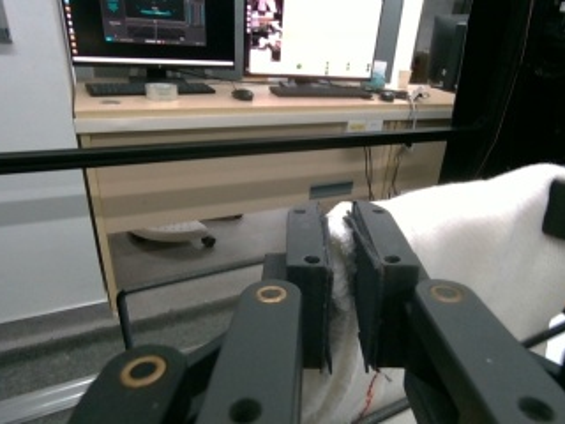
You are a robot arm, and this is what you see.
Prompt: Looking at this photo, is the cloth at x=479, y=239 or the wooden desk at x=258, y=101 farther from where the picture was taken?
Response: Comparing the cloth at x=479, y=239 with the wooden desk at x=258, y=101, the object at greater depth is the wooden desk.

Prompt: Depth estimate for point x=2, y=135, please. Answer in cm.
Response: Point x=2, y=135 sits 102.6 cm from the camera.

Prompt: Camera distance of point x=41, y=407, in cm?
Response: The z-distance from the camera to point x=41, y=407 is 107.5 cm.

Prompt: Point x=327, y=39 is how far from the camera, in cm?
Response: The depth of point x=327, y=39 is 166.7 cm.

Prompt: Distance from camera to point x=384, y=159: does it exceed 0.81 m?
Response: yep

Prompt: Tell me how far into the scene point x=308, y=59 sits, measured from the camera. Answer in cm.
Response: Point x=308, y=59 lies at roughly 167.9 cm from the camera.

